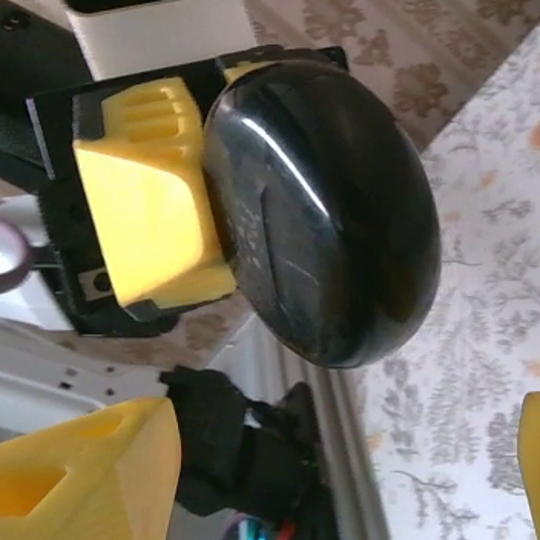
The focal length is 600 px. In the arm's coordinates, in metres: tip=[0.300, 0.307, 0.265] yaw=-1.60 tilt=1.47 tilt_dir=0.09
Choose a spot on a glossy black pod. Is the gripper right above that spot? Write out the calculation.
Glossy black pod: at (318, 186)
Where the gripper would land: right of the picture
Gap right in the picture: about 0.027 m (measured in the arm's xy plane; from this camera angle, the point appears left of the landing spot)
Gap up in the picture: about 0.006 m
Picture right, in the arm's axes = (cos(yaw), sin(yaw)) = (cos(-1.60), sin(-1.60)) = (-0.029, -1.000)
Picture up, in the arm's axes = (-sin(yaw), cos(yaw)) = (1.000, -0.029)
Move = gap right * picture right + gap up * picture up = 0.027 * (-0.029, -1.000) + 0.006 * (1.000, -0.029) = (0.005, -0.027) m
Goal = tip + move = (0.300, 0.307) + (0.005, -0.027) = (0.305, 0.280) m
Distance to move = sqrt(0.005^2 + (-0.027)^2) = 0.027 m
Lined up (within 0.02 m)? 0.027 >= 0.02, so no
